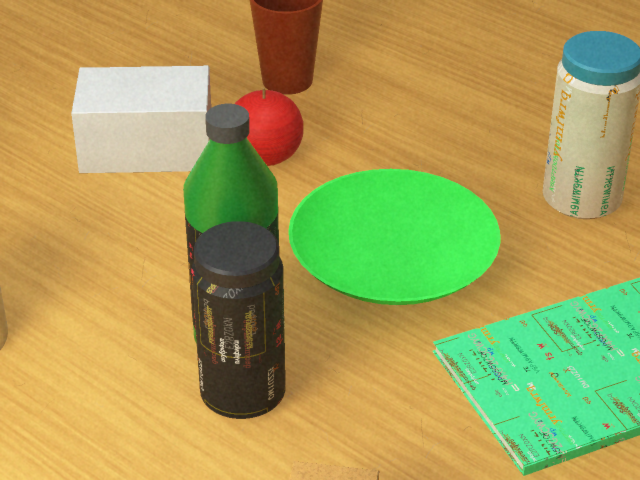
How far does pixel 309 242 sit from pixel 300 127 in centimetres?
13.4

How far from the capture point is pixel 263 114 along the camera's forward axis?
1250 millimetres

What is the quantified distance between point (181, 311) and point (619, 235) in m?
0.37

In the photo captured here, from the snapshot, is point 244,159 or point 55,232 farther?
point 55,232

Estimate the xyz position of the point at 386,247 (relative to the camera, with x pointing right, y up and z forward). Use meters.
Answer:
(0.055, -0.006, 1.197)

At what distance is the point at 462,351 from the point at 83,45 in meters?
0.57

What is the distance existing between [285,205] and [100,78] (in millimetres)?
202

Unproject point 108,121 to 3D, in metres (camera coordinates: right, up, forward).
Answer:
(-0.181, 0.101, 1.248)

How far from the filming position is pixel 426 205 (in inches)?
48.17

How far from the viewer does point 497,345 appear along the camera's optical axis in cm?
109.6

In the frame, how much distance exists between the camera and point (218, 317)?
98.4 cm

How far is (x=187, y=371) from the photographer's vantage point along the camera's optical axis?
1.09 m

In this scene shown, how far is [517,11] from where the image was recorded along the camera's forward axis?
150.2 centimetres

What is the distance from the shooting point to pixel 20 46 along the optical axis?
4.748ft

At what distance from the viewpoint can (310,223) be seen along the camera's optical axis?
1195mm

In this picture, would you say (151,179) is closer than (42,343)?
No

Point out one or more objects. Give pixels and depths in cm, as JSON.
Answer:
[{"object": "jar", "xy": [592, 124], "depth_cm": 116.5}, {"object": "box", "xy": [140, 118], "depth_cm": 124.7}]

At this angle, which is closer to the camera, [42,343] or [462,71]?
[42,343]
